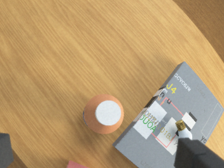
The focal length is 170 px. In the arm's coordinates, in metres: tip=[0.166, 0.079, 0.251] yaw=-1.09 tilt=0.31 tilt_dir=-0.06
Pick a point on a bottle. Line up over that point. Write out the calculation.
Bottle: pixel (103, 114)
Where the gripper would land: (82, 130)
Offset right in the picture ~ 0.022 m
Offset up in the picture ~ 0.028 m
Picture right, in the arm's axes = (cos(yaw), sin(yaw)) = (cos(-1.09), sin(-1.09)) = (0.462, -0.887)
Picture up, in the arm's axes = (-sin(yaw), cos(yaw)) = (0.887, 0.462)
Move = offset right * picture right + offset up * picture up = 0.022 * (0.462, -0.887) + 0.028 * (0.887, 0.462) = (0.035, -0.007) m
New position = tip + move = (0.166, 0.079) + (0.035, -0.007) = (0.201, 0.072) m
Distance to move = sqrt(0.035**2 + (-0.007)**2) = 0.036 m
Lined up before the move (within 0.02 m)? 0.036 >= 0.02, so no
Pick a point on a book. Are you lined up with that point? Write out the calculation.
Book: pixel (160, 127)
Where the gripper would land: (82, 130)
Offset right in the picture ~ 0.145 m
Offset up in the picture ~ 0.006 m
Picture right, in the arm's axes = (cos(yaw), sin(yaw)) = (cos(-1.09), sin(-1.09)) = (0.462, -0.887)
Picture up, in the arm's axes = (-sin(yaw), cos(yaw)) = (0.887, 0.462)
Move = offset right * picture right + offset up * picture up = 0.145 * (0.462, -0.887) + 0.006 * (0.887, 0.462) = (0.072, -0.126) m
New position = tip + move = (0.166, 0.079) + (0.072, -0.126) = (0.238, -0.047) m
Distance to move = sqrt(0.072**2 + (-0.126)**2) = 0.145 m
Lined up (within 0.02 m)? 0.145 >= 0.02, so no
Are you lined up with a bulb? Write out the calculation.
Bulb: pixel (182, 130)
Where the gripper would land: (82, 130)
Offset right in the picture ~ 0.183 m
Offset up in the picture ~ 0.000 m
Picture right, in the arm's axes = (cos(yaw), sin(yaw)) = (cos(-1.09), sin(-1.09)) = (0.462, -0.887)
Picture up, in the arm's axes = (-sin(yaw), cos(yaw)) = (0.887, 0.462)
Move = offset right * picture right + offset up * picture up = 0.183 * (0.462, -0.887) + 0.000 * (0.887, 0.462) = (0.085, -0.162) m
New position = tip + move = (0.166, 0.079) + (0.085, -0.162) = (0.251, -0.083) m
Distance to move = sqrt(0.085**2 + (-0.162)**2) = 0.183 m
Lined up (within 0.02 m)? 0.183 >= 0.02, so no
